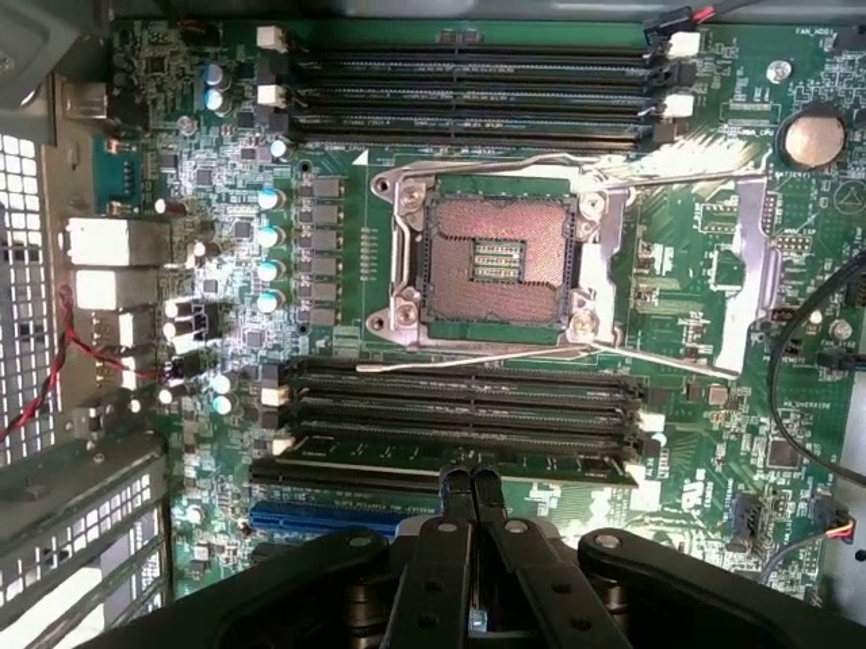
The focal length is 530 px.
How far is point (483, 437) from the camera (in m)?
0.222
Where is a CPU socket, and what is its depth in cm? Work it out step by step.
Location: (494, 258)
Edges: (421, 258), (571, 263)
Size in the image = √((571 - 421)² + (263 - 258)²) = 150 px
True size ≈ 5.9 cm
Distance from the camera = focal length × true size / size in the image = 530 × 5.9 / 150 = 20.8 cm
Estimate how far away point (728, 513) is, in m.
0.220
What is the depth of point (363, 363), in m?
0.222
